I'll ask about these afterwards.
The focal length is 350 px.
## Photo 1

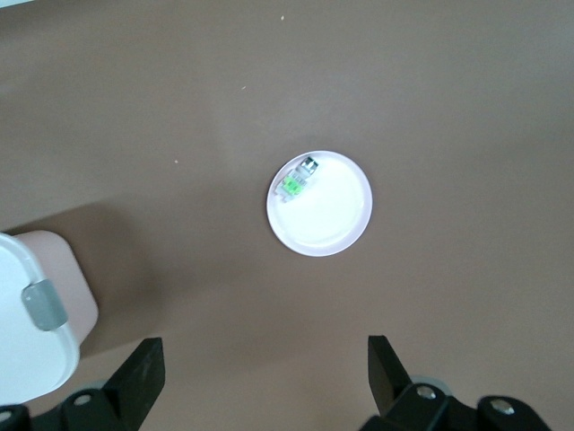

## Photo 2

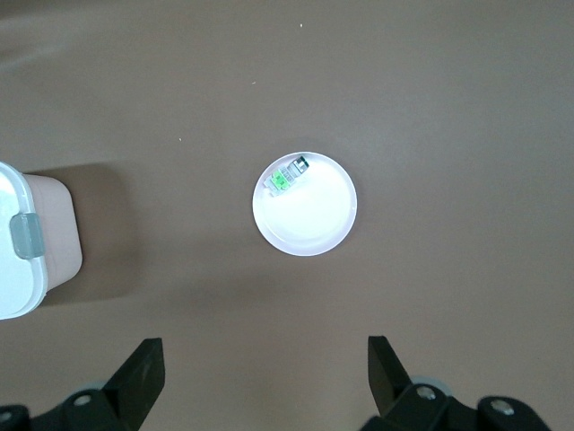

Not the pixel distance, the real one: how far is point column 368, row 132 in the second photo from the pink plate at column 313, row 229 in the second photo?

Roughly 199 mm.

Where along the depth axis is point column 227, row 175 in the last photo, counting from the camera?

634 mm, roughly.

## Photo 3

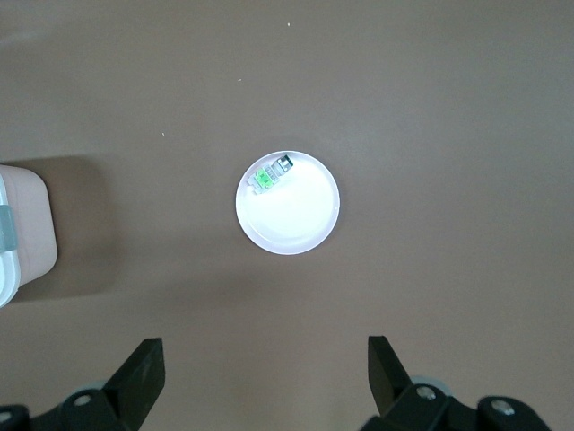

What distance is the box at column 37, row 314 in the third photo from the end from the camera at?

Around 450 mm.

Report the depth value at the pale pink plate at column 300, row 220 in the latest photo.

The pale pink plate at column 300, row 220 in the latest photo sits about 637 mm away.

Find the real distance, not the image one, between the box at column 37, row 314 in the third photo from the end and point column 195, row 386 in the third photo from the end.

Estimated: 322 mm.

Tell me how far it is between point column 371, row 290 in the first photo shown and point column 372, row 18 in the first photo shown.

I'd say 480 mm.

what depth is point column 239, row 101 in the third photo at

617 mm from the camera.

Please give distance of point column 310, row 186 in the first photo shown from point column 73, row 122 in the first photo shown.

Around 407 mm, point to point.

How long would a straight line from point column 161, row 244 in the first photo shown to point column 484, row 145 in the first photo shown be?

About 610 mm, straight-line.

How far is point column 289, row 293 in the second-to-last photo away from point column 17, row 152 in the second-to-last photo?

~574 mm

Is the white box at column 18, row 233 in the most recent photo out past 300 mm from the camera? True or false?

true

